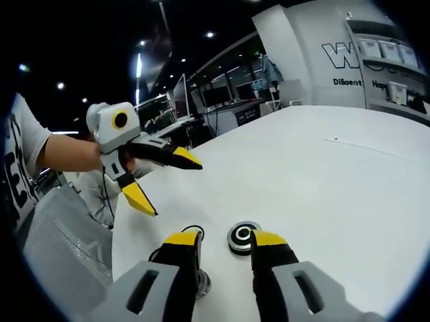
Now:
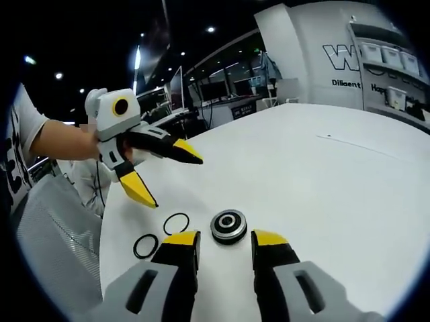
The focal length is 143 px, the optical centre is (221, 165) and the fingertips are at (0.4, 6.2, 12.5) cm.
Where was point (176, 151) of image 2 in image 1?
[177, 159]
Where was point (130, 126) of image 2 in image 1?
[131, 138]
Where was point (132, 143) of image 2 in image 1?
[133, 153]
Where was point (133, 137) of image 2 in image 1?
[134, 147]
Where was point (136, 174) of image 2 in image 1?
[136, 184]
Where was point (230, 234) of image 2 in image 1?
[247, 246]
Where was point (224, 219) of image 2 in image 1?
[240, 231]
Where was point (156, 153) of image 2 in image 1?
[158, 162]
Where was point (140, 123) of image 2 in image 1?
[140, 134]
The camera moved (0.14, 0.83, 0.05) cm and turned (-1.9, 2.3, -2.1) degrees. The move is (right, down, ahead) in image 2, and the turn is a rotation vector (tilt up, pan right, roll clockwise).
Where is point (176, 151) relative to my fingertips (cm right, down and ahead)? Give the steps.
Same point in image 1: (177, 159)
Lens distortion: small
With the camera's turn undone = (177, 159) rotated by (1.9, -2.3, 2.1) degrees = (171, 152)
Parallax in x = 171 - 176 = -5 px, too small to triangulate
Depth ≈ 19.4 cm
Right of the camera ≈ -6.4 cm
Down from the camera ≈ -1.9 cm
Offset = (right, down, depth) - fingertips = (-6.4, -1.9, 19.4) - (0.4, 6.2, 12.5) = (-6.8, -8.1, 6.9) cm
Would the fingertips close on that exact spot? no
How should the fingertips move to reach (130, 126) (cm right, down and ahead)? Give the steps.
Same point in image 1: (131, 138)
Lens distortion: too large to triangulate
Depth ≈ 18.6 cm
Right of the camera ≈ -14.3 cm
Down from the camera ≈ -6.1 cm
Offset = (right, down, depth) - fingertips = (-14.3, -6.1, 18.6) - (0.4, 6.2, 12.5) = (-14.7, -12.3, 6.1) cm
Would the fingertips close on that exact spot? no
